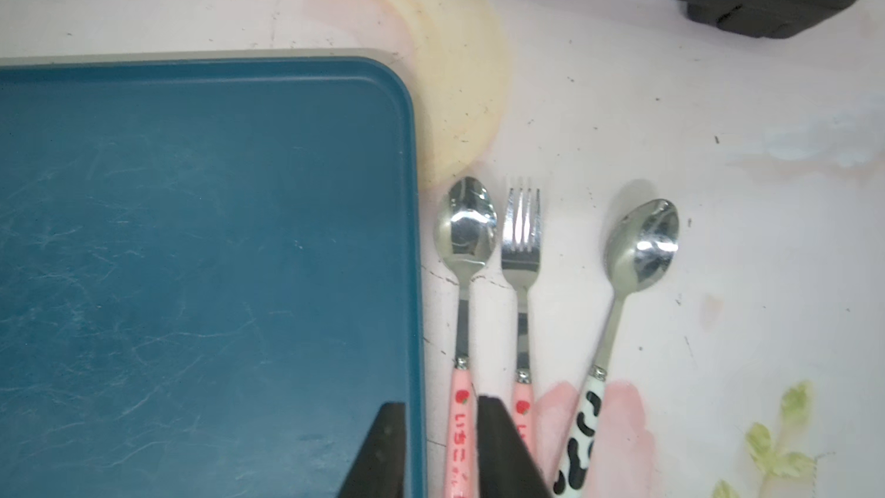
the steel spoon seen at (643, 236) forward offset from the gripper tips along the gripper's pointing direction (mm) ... 127
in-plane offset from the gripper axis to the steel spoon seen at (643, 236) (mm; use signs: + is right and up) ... [+114, -29]
